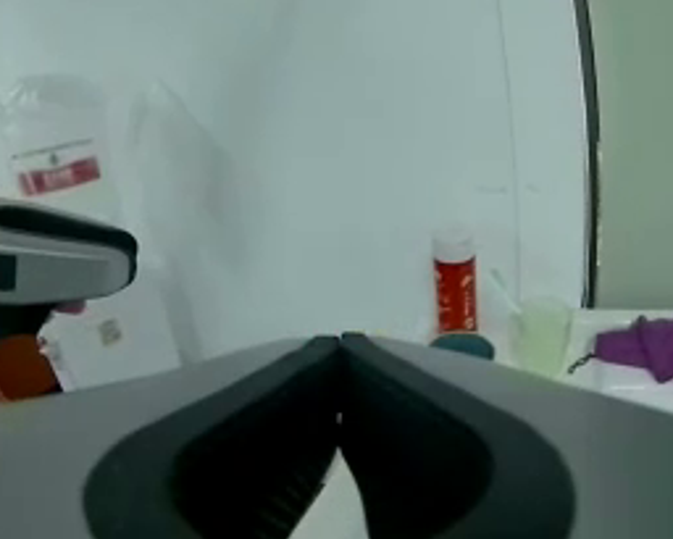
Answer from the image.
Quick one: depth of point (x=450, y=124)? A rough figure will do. around 532mm
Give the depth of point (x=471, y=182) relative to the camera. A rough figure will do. around 557mm
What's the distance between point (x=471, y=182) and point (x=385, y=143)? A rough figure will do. around 150mm
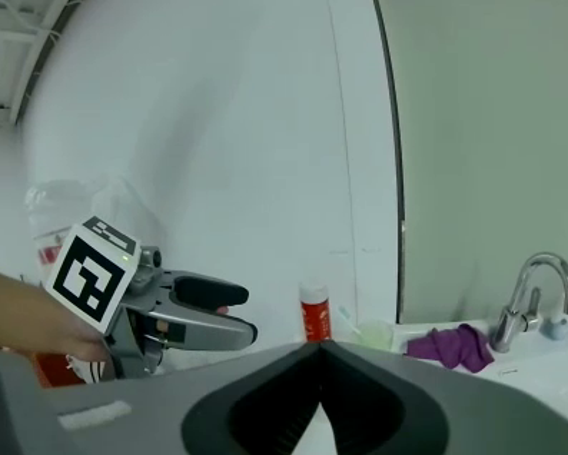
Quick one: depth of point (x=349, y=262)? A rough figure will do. around 454mm
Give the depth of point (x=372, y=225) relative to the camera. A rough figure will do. around 416mm
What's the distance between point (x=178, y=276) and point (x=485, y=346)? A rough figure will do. around 567mm
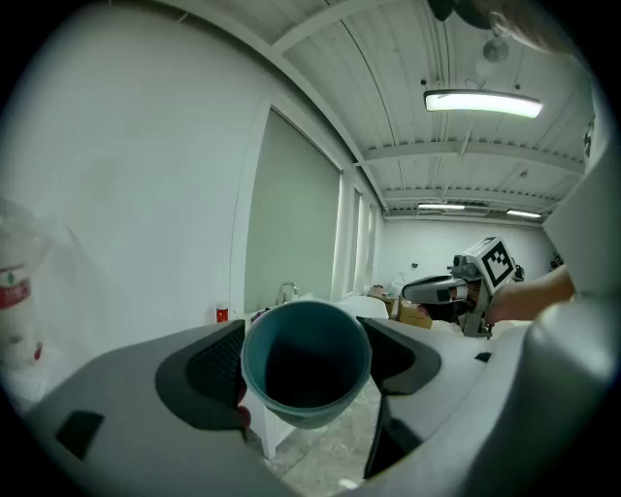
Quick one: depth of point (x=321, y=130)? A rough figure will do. around 1391mm
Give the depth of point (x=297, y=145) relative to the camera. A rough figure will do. around 1329mm
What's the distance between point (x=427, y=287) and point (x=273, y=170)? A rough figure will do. around 1258mm
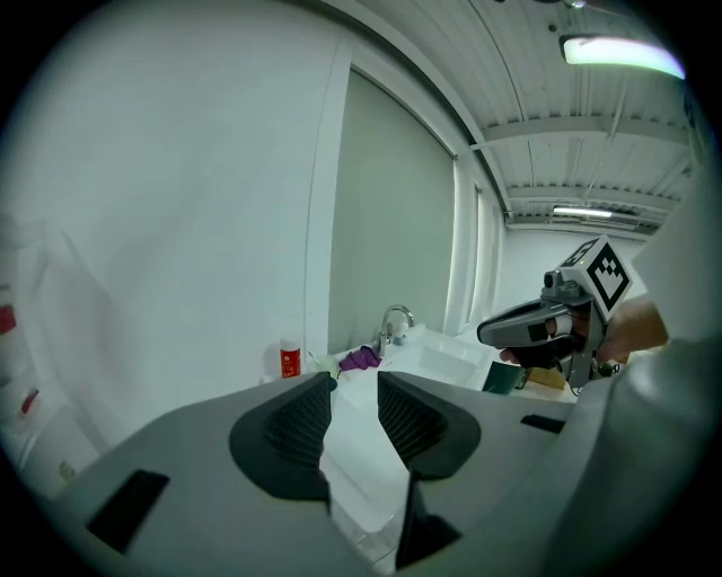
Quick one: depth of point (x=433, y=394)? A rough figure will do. around 68mm
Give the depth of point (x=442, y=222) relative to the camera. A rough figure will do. around 1450mm
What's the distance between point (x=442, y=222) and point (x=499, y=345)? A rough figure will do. around 1591mm
